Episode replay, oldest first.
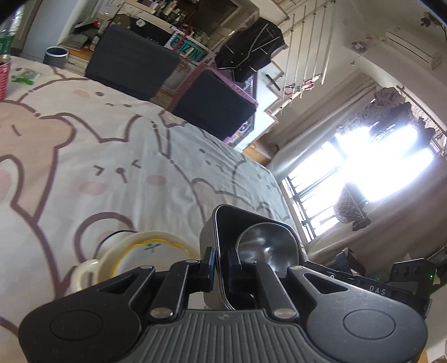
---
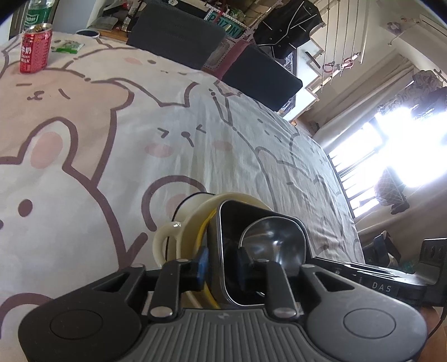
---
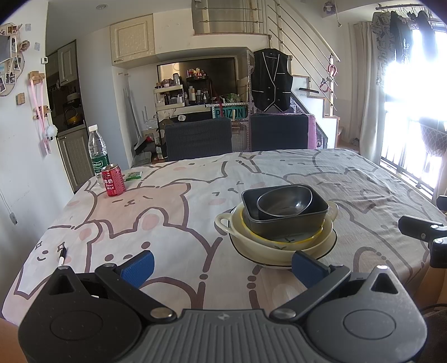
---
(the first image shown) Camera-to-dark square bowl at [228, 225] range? 194mm
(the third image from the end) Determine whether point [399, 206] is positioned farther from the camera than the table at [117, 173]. yes
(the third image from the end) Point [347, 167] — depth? 2487mm
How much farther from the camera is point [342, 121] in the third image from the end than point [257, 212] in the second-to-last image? 2262mm
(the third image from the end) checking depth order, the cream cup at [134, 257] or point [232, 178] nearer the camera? the cream cup at [134, 257]
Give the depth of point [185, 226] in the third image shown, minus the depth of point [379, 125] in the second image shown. -1716mm
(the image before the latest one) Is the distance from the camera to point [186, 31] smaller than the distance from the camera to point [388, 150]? yes
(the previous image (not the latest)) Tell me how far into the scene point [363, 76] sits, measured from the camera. 2147mm
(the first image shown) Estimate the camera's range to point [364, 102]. 2205mm
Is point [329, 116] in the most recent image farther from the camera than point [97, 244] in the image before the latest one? yes
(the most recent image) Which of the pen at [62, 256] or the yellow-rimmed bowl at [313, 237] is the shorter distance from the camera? the yellow-rimmed bowl
